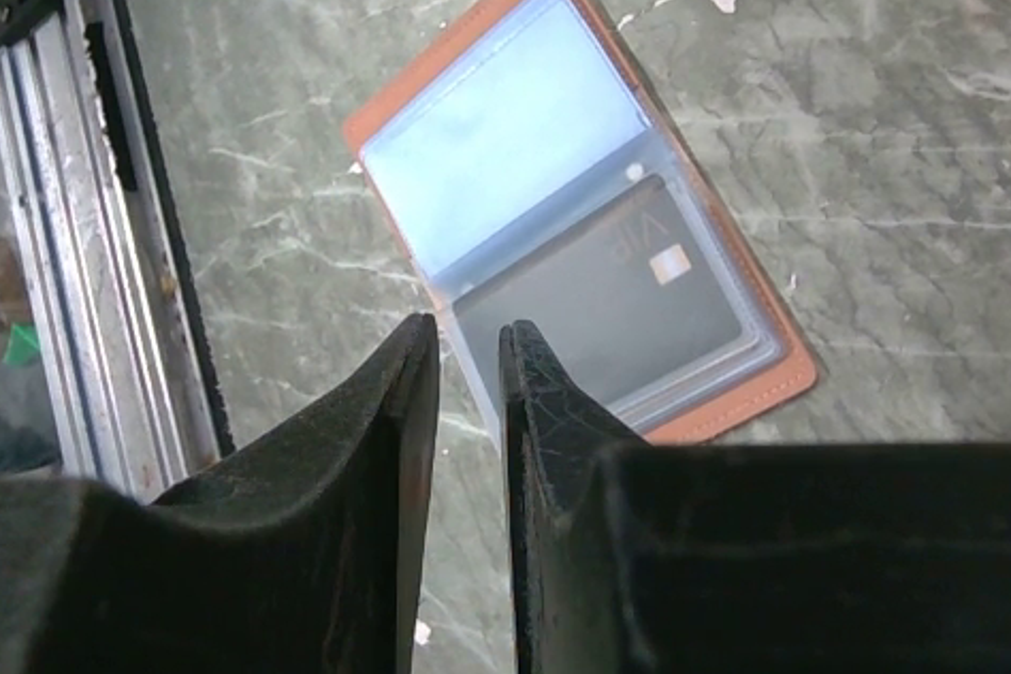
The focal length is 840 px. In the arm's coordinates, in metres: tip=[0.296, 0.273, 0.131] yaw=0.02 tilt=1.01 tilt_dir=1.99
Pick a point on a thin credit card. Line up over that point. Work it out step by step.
Thin credit card: pixel (628, 301)
Where the gripper would land: (689, 294)
Offset right in the picture ≈ -0.019 m
Offset up in the picture ≈ -0.003 m
Picture right, in the arm's axes = (cos(yaw), sin(yaw)) = (cos(0.02), sin(0.02)) = (1.000, 0.020)
Picture up, in the arm's axes = (-sin(yaw), cos(yaw)) = (-0.020, 1.000)
Move = offset right × picture right + offset up × picture up = -0.019 × (1.000, 0.020) + (-0.003) × (-0.020, 1.000) = (-0.019, -0.003) m
Target = tip + move = (0.296, 0.273) + (-0.019, -0.003) = (0.277, 0.270) m
Distance to move = √((-0.019)² + (-0.003)²) = 0.019 m
Lined up before the move (within 0.02 m)? 0.019 < 0.02, so yes
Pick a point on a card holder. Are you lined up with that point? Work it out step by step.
Card holder: pixel (542, 195)
Where the gripper would land: (689, 294)
Offset right in the picture ≈ -0.049 m
Offset up in the picture ≈ 0.030 m
Picture right, in the arm's axes = (cos(yaw), sin(yaw)) = (cos(0.02), sin(0.02)) = (1.000, 0.020)
Picture up, in the arm's axes = (-sin(yaw), cos(yaw)) = (-0.020, 1.000)
Move = offset right × picture right + offset up × picture up = -0.049 × (1.000, 0.020) + 0.030 × (-0.020, 1.000) = (-0.050, 0.029) m
Target = tip + move = (0.296, 0.273) + (-0.050, 0.029) = (0.246, 0.302) m
Distance to move = √((-0.050)² + 0.029²) = 0.058 m
Lined up (within 0.02 m)? 0.058 ≥ 0.02, so no
